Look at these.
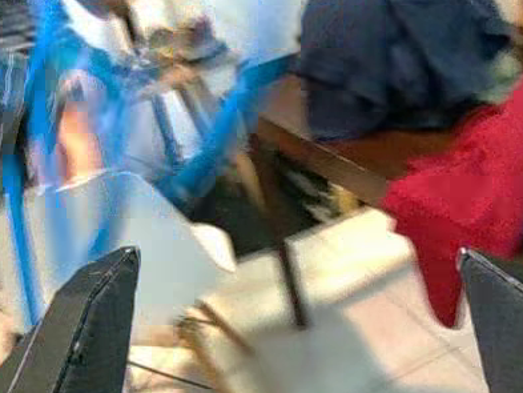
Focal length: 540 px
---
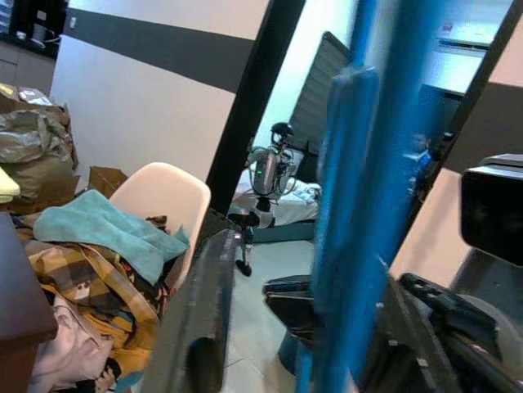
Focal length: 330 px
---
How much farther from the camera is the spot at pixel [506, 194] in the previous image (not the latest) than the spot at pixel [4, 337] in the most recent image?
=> 15.0 cm.
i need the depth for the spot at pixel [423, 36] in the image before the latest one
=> 80.2 cm.
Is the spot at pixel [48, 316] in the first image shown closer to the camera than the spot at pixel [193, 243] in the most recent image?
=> Yep.
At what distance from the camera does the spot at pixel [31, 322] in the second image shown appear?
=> 37.1 cm.
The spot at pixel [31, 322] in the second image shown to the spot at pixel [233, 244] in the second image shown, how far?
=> 39.7 cm.
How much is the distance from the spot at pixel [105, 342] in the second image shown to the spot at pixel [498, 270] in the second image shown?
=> 70.7 cm.
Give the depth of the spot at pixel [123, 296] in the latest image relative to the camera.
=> 64.9 cm.
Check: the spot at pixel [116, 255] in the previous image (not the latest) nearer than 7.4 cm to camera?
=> Nope.
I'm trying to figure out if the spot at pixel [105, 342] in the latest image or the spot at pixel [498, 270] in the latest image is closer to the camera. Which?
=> The spot at pixel [498, 270] in the latest image.
